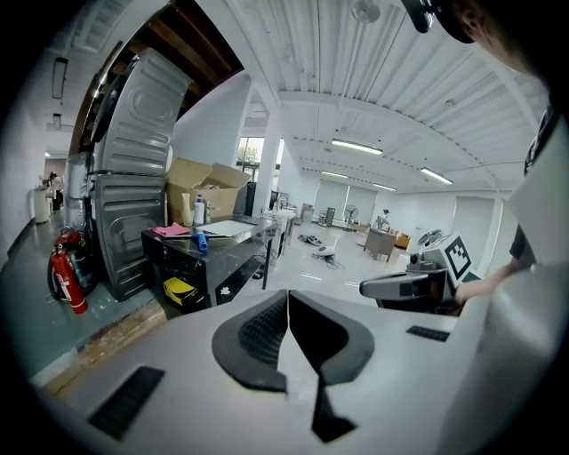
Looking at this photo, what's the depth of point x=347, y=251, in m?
The depth is 3.492m.
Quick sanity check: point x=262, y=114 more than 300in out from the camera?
No
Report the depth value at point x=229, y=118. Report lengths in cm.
Point x=229, y=118 sits about 135.8cm away.
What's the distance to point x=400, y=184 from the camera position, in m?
Its depth is about 3.914m.
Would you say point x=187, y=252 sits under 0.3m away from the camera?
No
